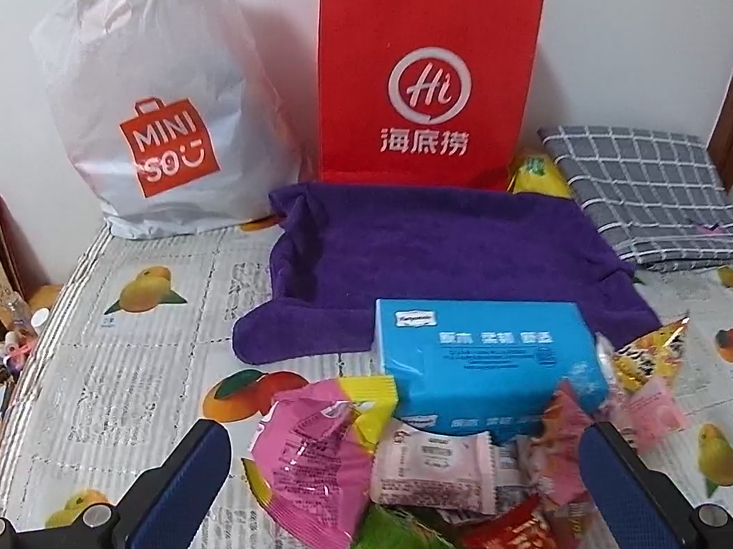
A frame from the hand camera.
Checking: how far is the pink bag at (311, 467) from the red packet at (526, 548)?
approx. 12.9 centimetres
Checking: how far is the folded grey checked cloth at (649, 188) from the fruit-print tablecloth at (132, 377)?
approx. 65.7 centimetres
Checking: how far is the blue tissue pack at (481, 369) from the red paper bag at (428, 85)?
approx. 29.7 centimetres
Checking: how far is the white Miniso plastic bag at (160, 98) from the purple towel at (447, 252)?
approx. 32.7 centimetres
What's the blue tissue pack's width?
approx. 9.4 centimetres
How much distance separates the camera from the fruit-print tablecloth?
approx. 29.3 centimetres
